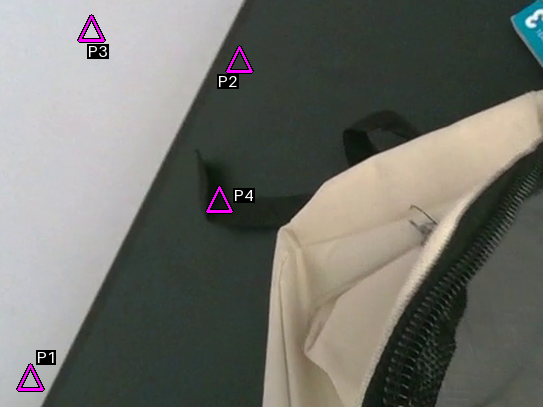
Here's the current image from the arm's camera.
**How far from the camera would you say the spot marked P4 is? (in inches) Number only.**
19.4

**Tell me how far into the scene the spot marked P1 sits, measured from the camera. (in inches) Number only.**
21.3

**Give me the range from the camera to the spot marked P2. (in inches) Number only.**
21.0

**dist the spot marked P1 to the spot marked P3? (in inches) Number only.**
12.6

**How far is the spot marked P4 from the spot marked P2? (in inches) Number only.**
5.5

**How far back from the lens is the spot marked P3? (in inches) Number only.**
18.7

